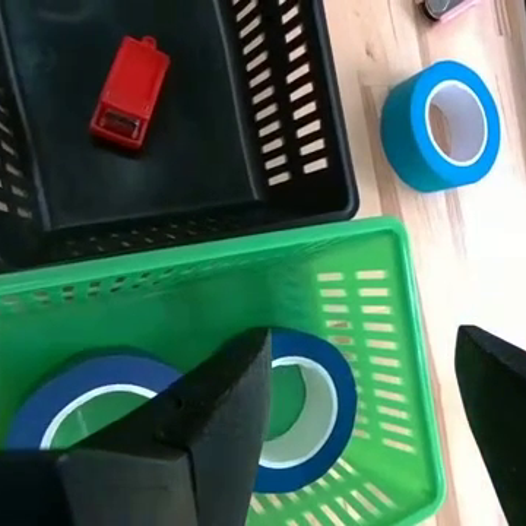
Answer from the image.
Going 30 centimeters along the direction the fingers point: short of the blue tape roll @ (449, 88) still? no
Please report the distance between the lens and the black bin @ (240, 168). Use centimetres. 20.0 centimeters
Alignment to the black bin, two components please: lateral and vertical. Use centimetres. left 4.6 centimeters, up 2.3 centimeters
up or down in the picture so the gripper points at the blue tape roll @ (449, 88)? up
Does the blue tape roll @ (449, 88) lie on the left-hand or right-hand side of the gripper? right
